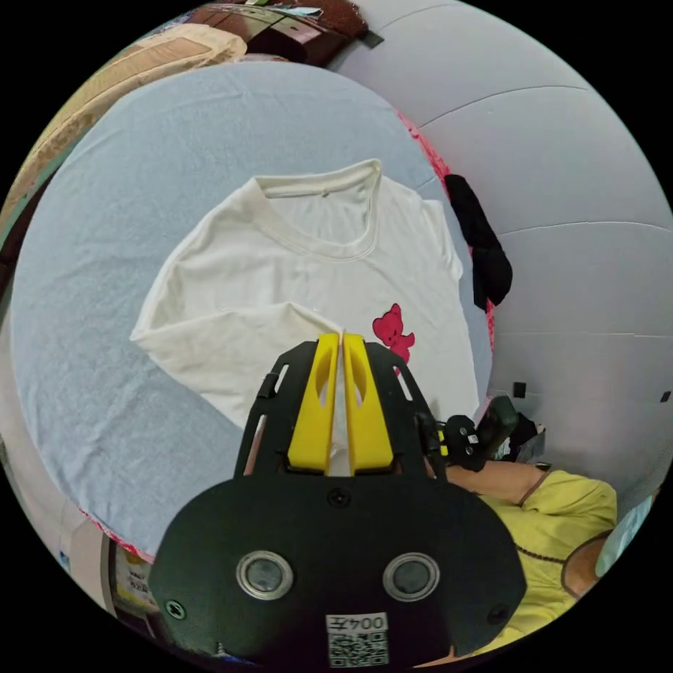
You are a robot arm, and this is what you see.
**Question:** Tell me the distance from the camera to the point at (368, 204).
**Answer:** I'd say 10.4 inches.

**Question:** Check whether the distance from the camera to the point at (385, 226) exceeds 20 inches. Reply YES or NO.
**Answer:** NO.

**Question:** Estimate how far from the lens the point at (365, 194) is.
**Answer:** Close to 10.3 inches.

**Question:** How far back from the lens is the point at (327, 221)?
**Answer:** 8.9 inches, roughly.

**Question:** What's the straight distance from the point at (365, 194) over to the point at (436, 378)?
**Answer:** Estimated: 14.3 inches.

